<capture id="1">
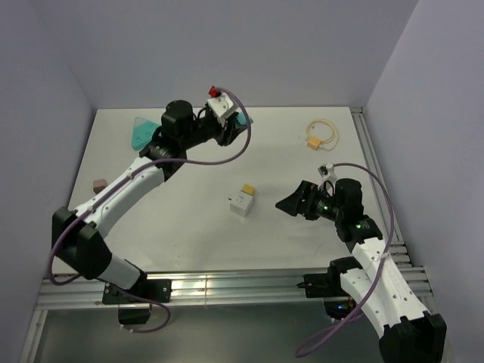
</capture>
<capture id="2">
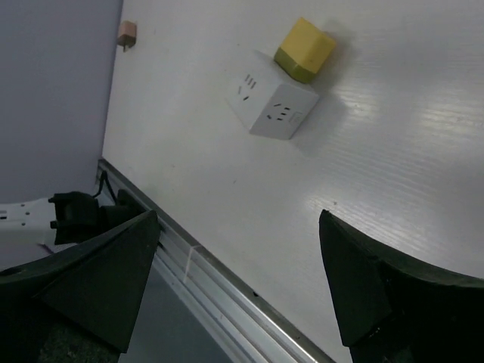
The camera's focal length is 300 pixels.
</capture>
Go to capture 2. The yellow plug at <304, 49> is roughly 0.044 m across.
